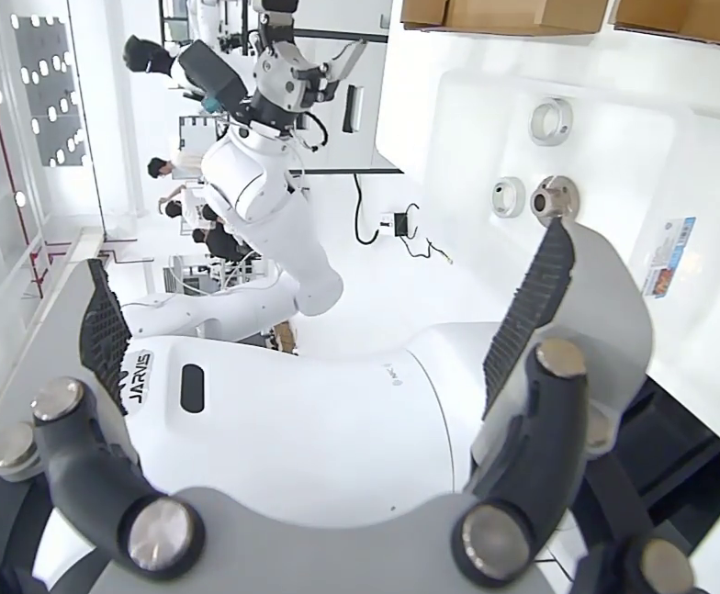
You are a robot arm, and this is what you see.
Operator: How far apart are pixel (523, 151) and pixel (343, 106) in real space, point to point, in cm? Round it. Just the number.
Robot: 70
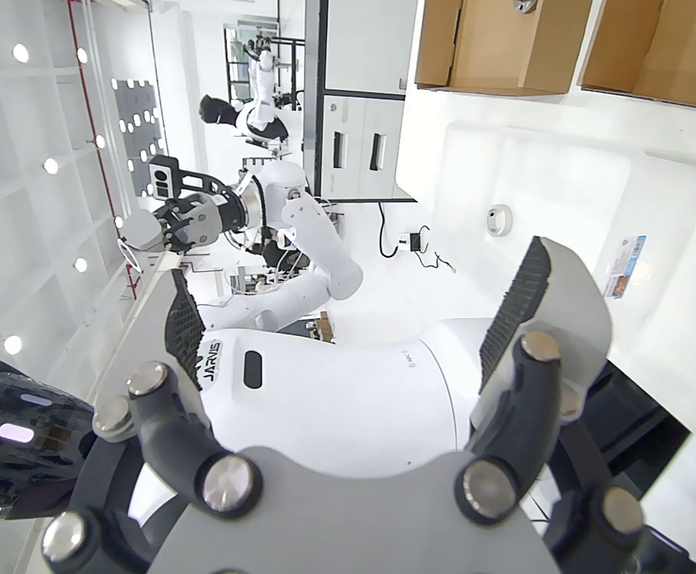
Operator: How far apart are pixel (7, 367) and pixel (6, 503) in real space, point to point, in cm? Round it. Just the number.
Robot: 18
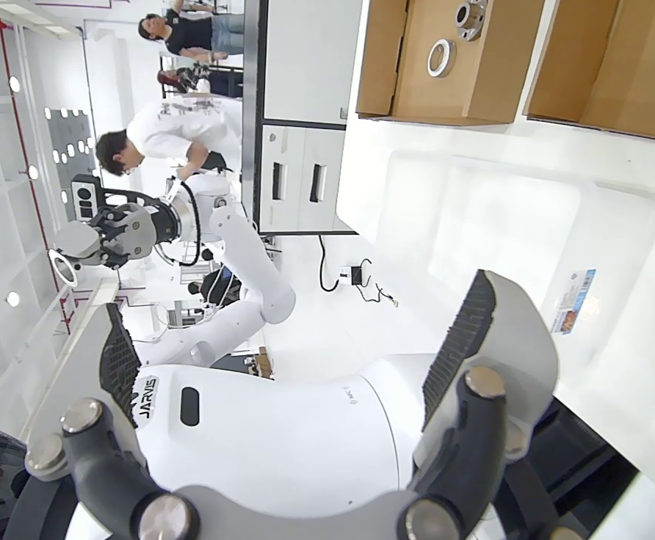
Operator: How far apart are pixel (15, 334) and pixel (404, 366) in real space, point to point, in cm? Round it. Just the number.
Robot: 586
